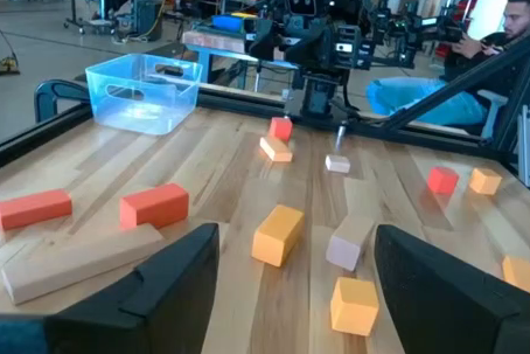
[request] If this photo were printed on thin paper and viewed from the back against a light, which side would the plain light block seen at (351, 234) be on, left or right?
a. left b. right
[reply] a.
[request] Reading the picture as a north-up map, is the orange block seen at (35, 208) further north than the plain wood block seen at (35, 277)?
a. yes b. no
[reply] a.
[request] To centre the orange block seen at (35, 208) in a zoomed-in view, which direction should the image itself be dragged, right or left?
a. left b. right
[reply] b.
[request] Which one, the orange block seen at (35, 208) or the plain light block seen at (351, 234), is not the rightmost of the two?
a. the orange block b. the plain light block
[reply] a.
[request] Using clock directions with 12 straight ahead, is the plain wood block seen at (35, 277) nearer 3 o'clock or 9 o'clock for someone behind the camera facing the same way?
a. 3 o'clock b. 9 o'clock
[reply] b.
